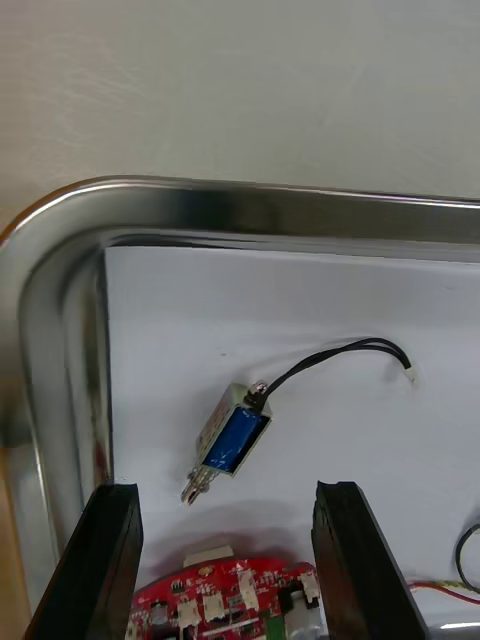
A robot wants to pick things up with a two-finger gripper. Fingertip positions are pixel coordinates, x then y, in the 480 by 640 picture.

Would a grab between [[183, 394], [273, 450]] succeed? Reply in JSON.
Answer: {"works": true}

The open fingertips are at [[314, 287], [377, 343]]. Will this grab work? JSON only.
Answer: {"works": false, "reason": "misses"}

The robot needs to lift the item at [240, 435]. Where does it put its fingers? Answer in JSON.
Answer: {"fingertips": [[190, 391], [274, 445]]}

